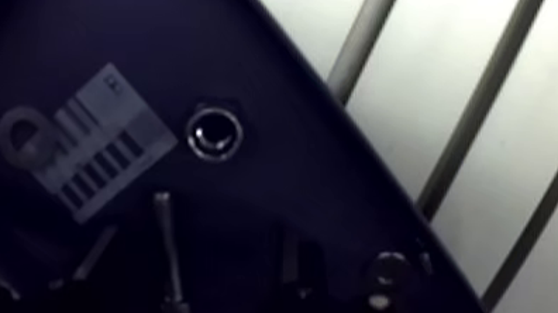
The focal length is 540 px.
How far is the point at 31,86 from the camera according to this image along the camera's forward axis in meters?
0.171

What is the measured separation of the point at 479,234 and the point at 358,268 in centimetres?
5.1

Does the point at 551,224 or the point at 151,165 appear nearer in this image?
the point at 151,165

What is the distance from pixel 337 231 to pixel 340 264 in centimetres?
1.4

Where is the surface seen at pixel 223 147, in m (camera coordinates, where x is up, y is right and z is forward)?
(0.003, -0.018, 0.173)

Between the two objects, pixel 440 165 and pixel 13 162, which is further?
pixel 440 165

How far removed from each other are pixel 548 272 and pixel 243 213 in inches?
5.32

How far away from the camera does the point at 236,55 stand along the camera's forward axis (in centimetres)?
17.2

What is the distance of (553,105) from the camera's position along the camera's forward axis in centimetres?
18.6

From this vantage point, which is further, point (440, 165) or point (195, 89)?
point (440, 165)

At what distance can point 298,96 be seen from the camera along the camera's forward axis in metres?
0.176

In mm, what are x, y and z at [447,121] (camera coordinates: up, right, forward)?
(13, 60, 186)

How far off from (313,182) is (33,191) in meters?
0.102

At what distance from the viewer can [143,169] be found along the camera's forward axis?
0.599 feet

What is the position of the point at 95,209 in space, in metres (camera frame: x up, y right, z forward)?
(-0.018, -0.066, 0.187)

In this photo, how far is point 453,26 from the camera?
0.176 meters

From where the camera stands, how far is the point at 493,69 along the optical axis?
0.187 meters

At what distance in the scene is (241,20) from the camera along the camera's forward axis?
0.168m

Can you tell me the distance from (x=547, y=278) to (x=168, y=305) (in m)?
0.160

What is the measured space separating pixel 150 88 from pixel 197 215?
4.8 centimetres

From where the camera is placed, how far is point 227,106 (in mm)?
168
